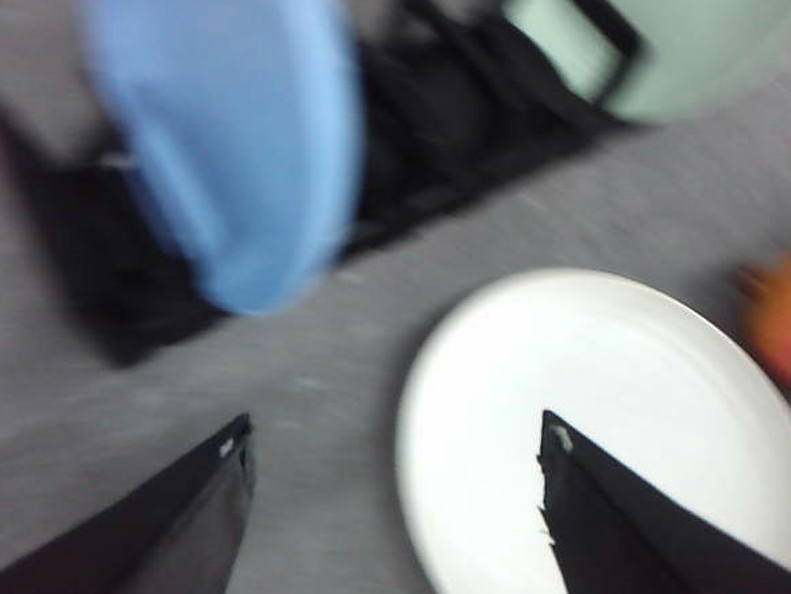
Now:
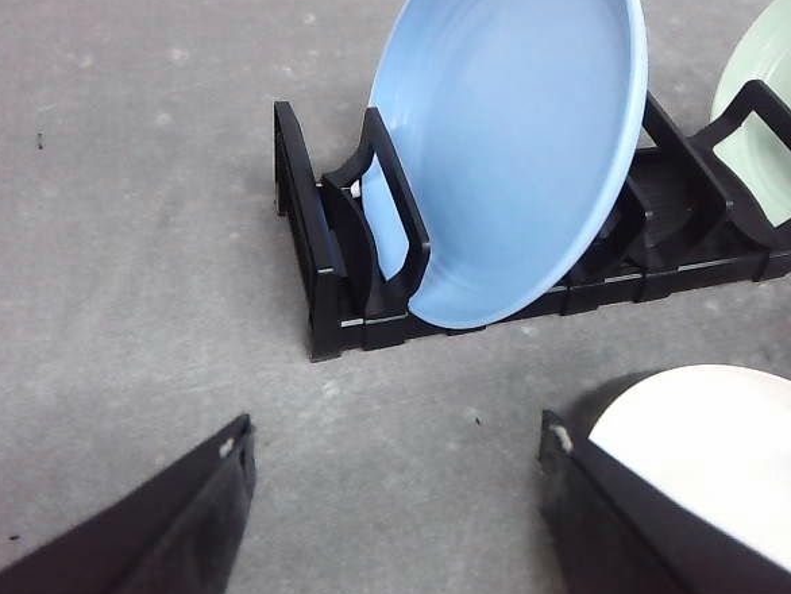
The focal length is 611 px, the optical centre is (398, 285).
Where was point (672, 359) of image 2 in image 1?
[494, 269]
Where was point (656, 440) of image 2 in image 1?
[481, 362]
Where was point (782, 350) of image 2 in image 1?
[605, 233]
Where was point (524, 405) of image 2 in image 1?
[356, 361]
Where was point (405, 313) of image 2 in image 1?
[203, 305]
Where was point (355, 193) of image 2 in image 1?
[123, 169]
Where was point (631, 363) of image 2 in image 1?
[453, 285]
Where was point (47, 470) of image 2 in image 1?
out of view
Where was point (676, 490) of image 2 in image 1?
[505, 404]
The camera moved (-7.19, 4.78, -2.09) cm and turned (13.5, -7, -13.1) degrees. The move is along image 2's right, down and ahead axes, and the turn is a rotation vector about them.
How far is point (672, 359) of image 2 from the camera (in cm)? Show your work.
In image 1: (494, 269)
Lens distortion: small
Without the rotation = (494, 269) rotated by (-13.5, 7, 13.1) degrees = (560, 448)
Parallax in x = 560 − 672 = -112 px
Pixels from centre = 560 − 398 = 162 px
Depth = (focal length × move right − pixels from centre × move ahead) ÷ parallax = (611 × (-7.19) − 162 × (-2.09)) ÷ (-112) = (-4393.09 − (-338.58)) ÷ (-112) = -4054.51 ÷ (-112) = 36.2 cm
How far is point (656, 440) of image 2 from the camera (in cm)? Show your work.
In image 1: (481, 362)
Lens distortion: small
Without the rotation = (481, 362) rotated by (-13.5, 7, 13.1) degrees = (527, 546)
Parallax in x = 527 − 656 = -129 px
Pixels from centre = 527 − 398 = 129 px
Depth = (focal length × move right − pixels from centre × move ahead) ÷ parallax = (611 × (-7.19) − 129 × (-2.09)) ÷ (-129) = (-4393.09 − (-269.61)) ÷ (-129) = -4123.48 ÷ (-129) = 32.0 cm
